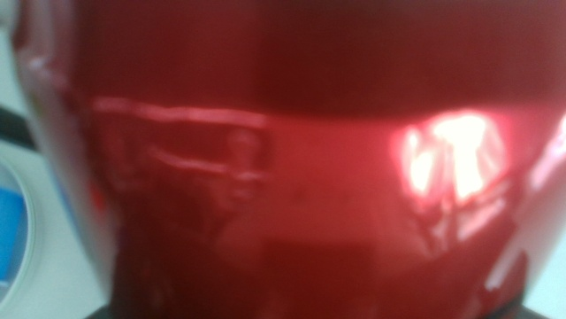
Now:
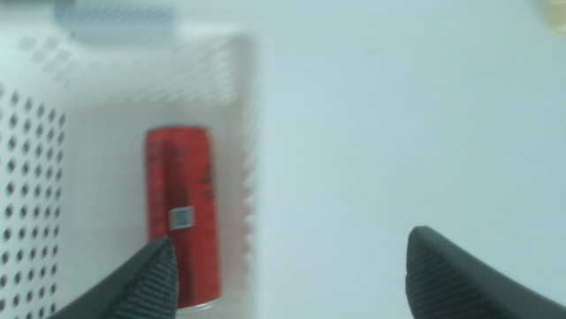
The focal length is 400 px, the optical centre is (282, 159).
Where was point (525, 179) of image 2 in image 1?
out of view
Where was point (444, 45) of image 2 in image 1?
out of view
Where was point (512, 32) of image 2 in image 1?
out of view
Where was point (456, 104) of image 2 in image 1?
out of view
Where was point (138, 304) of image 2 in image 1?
on the gripper
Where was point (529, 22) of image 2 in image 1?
out of view
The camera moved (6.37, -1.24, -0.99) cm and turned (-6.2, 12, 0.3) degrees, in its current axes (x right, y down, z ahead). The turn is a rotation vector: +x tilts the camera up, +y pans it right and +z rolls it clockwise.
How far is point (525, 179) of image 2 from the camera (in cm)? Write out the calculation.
In image 1: out of view, so can't triangulate
Estimated depth ≈ 40.8 cm
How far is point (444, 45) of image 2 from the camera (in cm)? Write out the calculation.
In image 1: out of view, so can't triangulate
Estimated depth ≈ 42.9 cm
